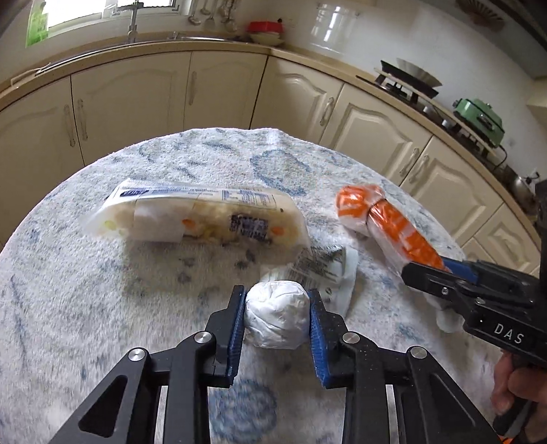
1. Need depth of the point at (109, 80) from the camera. Roughly is fine.
18 in
2. does the camera sit more than 4 in from the point at (98, 205)
Yes
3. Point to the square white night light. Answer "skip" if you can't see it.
skip
4. What depth would a depth sensor at the camera report for the crumpled white wad? Roughly is fine. Answer "skip" if you can't see it.
4 in
